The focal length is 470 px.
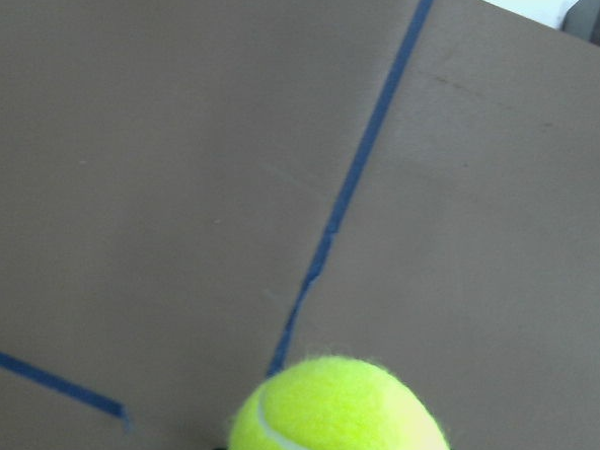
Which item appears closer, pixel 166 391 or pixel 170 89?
pixel 166 391

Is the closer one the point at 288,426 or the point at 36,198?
the point at 288,426

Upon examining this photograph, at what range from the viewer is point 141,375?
338 mm

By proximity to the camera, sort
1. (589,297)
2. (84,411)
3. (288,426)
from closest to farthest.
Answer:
(288,426) < (84,411) < (589,297)

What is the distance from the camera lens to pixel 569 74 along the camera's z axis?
1.226 ft

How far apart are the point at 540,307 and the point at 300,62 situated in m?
0.261

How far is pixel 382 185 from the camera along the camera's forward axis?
1.179 feet

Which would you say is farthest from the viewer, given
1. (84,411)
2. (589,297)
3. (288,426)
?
(589,297)

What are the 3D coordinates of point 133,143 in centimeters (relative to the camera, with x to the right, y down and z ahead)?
(-12.8, -6.3, 35.6)

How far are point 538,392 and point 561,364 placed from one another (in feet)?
0.090

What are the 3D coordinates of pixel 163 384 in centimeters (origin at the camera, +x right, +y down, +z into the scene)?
(-9.8, 11.5, 33.8)

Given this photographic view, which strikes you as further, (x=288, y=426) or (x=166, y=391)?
(x=166, y=391)

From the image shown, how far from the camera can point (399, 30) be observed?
373mm

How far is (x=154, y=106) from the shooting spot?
359 mm

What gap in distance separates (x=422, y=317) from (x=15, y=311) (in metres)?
0.298

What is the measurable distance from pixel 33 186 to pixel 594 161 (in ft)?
1.413

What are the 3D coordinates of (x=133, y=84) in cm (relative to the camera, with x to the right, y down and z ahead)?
(-13.0, -10.9, 36.1)

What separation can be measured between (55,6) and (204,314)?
27.1 cm

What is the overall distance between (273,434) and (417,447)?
1.64 inches

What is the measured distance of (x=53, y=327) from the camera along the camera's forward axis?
339 millimetres

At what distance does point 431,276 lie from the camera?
0.353 metres

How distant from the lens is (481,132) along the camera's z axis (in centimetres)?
36.6

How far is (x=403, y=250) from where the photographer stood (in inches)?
13.95
